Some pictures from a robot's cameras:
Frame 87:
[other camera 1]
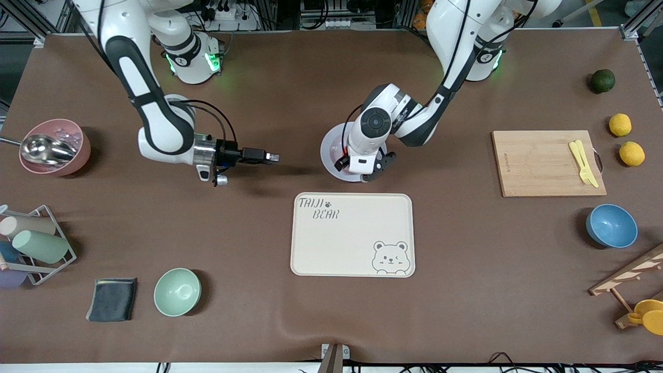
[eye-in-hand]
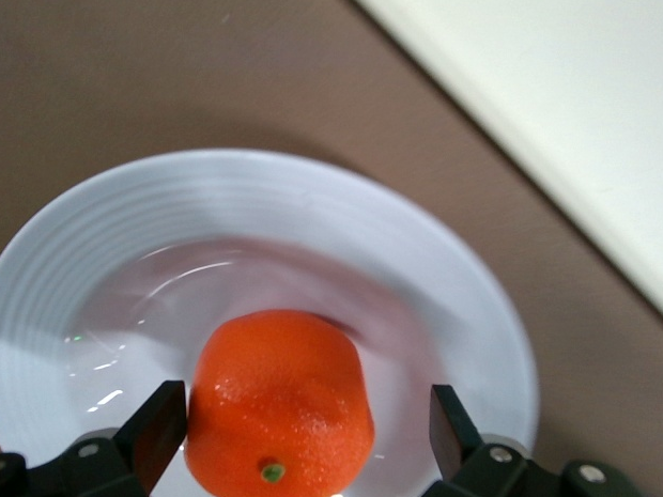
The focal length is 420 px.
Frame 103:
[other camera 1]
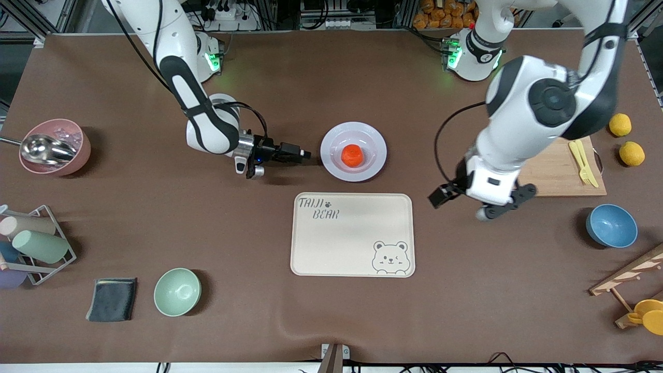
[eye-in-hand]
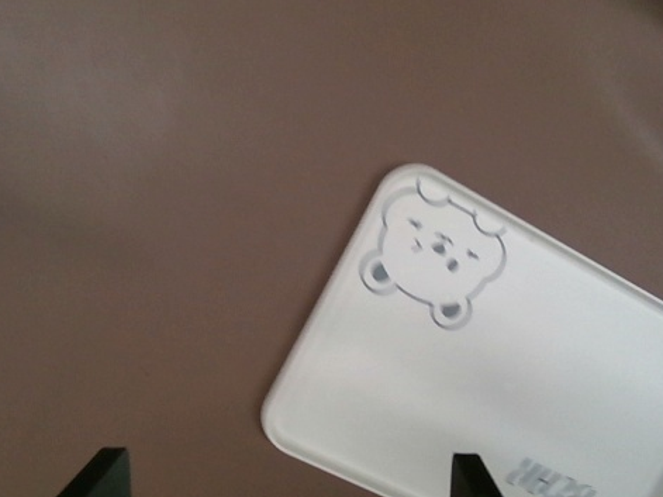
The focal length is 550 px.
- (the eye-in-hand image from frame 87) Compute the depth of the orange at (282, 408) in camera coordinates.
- 127mm
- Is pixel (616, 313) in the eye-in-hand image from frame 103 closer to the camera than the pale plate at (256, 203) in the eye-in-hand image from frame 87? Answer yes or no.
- No
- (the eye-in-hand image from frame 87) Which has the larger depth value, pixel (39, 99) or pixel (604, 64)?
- Pixel (39, 99)
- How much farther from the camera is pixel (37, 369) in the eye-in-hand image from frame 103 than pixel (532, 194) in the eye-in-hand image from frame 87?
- 285mm
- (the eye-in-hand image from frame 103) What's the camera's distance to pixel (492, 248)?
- 465mm
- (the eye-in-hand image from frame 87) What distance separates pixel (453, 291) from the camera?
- 143mm
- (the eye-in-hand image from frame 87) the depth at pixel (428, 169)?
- 150mm
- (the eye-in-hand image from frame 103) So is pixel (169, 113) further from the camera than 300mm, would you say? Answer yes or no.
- Yes
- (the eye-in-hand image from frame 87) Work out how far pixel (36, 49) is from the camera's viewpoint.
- 145mm
